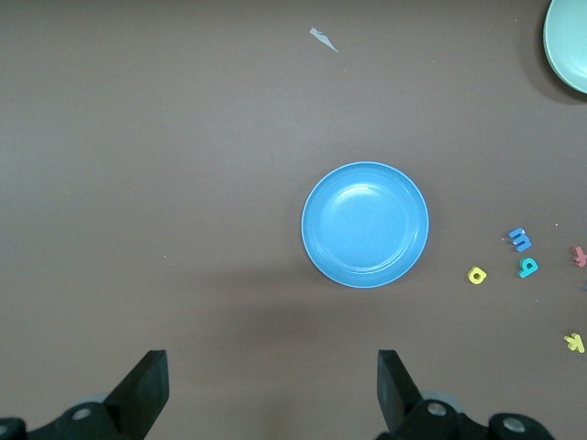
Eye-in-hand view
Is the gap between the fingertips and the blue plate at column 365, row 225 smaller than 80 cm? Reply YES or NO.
YES

